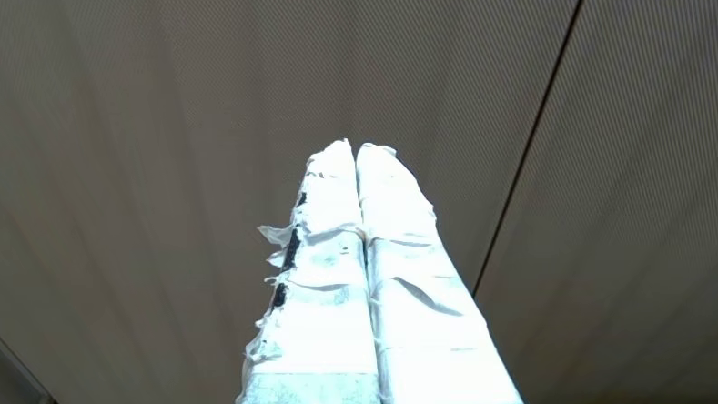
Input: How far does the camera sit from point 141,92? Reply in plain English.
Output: Estimated at 30.2 cm.
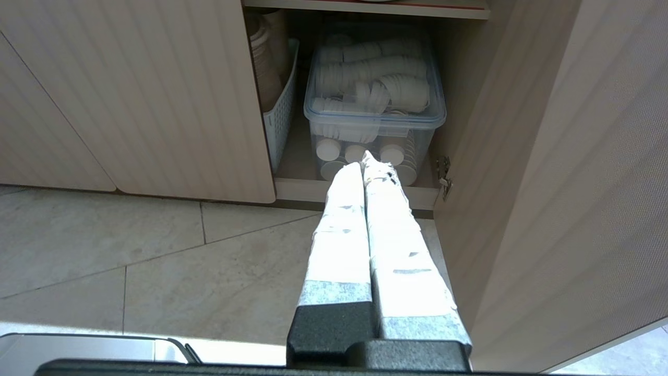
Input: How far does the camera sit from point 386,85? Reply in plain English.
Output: Estimated at 78.6 cm.
